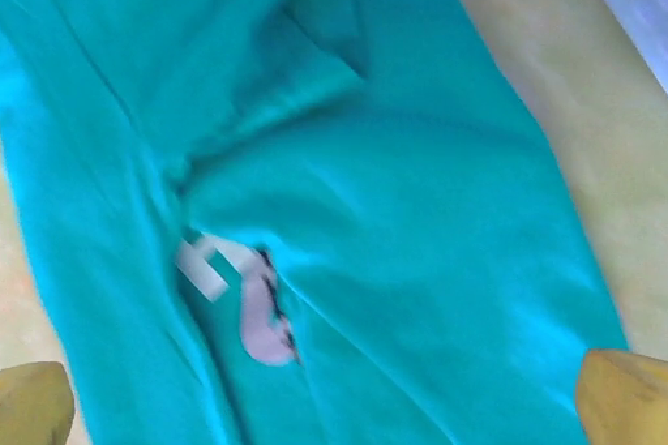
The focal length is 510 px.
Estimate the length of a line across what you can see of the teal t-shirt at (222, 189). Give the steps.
True size ≈ 20.7 cm
Endpoints: (29, 259), (512, 87)
Apparent size = sqrt((512 - 29)^2 + (259 - 87)^2) = 513 px
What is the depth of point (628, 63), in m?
0.18
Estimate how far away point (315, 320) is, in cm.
19.5
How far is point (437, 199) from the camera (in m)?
0.19
